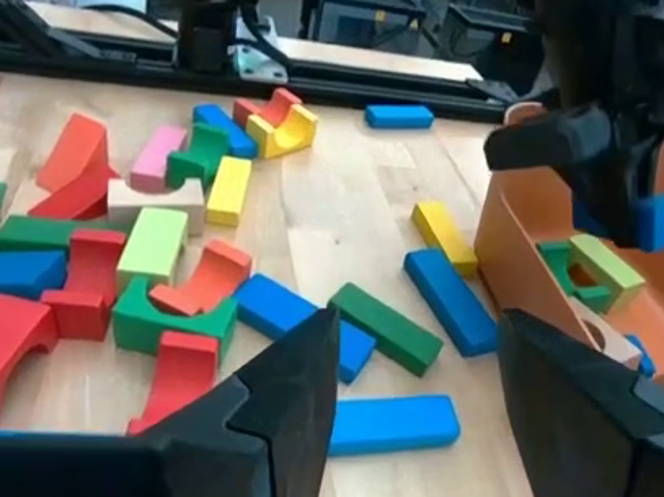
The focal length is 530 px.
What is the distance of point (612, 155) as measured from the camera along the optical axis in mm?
273

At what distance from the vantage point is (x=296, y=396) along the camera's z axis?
7.1 centimetres

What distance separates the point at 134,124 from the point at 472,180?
1.026ft

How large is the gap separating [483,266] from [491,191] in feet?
0.187

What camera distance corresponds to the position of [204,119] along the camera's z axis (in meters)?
0.466

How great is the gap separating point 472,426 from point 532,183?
0.193 meters

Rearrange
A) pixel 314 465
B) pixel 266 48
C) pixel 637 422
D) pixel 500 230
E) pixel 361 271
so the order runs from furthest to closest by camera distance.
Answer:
pixel 266 48 → pixel 361 271 → pixel 500 230 → pixel 314 465 → pixel 637 422

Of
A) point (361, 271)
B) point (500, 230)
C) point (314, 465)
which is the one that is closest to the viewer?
point (314, 465)

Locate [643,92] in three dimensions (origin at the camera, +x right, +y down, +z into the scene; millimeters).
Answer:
(159, -80, 256)

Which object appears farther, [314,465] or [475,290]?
[475,290]

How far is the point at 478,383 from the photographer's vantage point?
1.048 feet

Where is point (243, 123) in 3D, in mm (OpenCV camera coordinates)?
(-78, -112, 476)

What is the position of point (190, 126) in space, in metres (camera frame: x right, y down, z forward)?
(-0.127, -0.111, 0.484)

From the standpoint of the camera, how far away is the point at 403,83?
61.2 cm

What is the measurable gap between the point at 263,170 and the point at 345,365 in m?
0.213

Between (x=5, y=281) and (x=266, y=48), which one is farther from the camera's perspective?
(x=266, y=48)

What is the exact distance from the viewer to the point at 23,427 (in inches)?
10.06

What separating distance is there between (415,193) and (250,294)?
0.678 feet

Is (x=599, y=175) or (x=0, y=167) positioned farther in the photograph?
(x=0, y=167)

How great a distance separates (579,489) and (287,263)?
30.9 cm

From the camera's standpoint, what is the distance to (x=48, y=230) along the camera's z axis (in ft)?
1.087

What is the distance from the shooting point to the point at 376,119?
0.539 meters

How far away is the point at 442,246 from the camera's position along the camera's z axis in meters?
0.397
